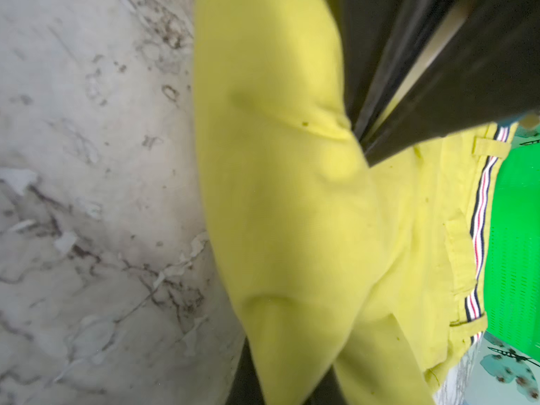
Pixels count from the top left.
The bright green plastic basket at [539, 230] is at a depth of 30.6 cm.
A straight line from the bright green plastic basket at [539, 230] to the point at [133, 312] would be 46.6 cm long.
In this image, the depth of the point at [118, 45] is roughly 6.9 cm.
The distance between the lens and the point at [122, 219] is 7.3 cm.
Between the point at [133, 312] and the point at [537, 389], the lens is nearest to the point at [133, 312].
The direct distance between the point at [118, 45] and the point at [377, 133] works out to 8.3 cm.
